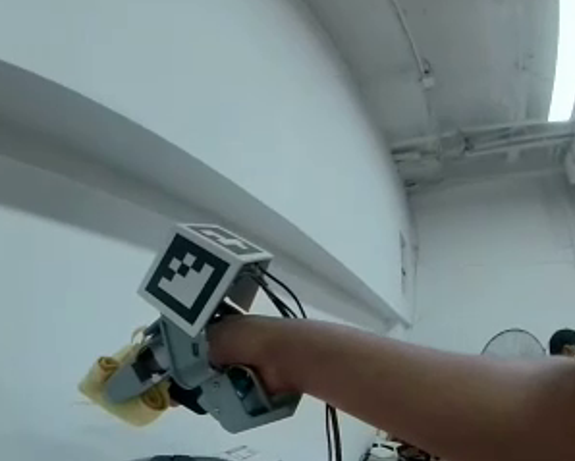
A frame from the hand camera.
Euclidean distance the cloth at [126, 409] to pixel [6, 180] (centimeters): 45.6
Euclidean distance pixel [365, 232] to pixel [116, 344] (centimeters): 126.6
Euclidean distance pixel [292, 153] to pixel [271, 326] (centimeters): 79.1
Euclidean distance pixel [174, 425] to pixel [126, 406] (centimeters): 45.5
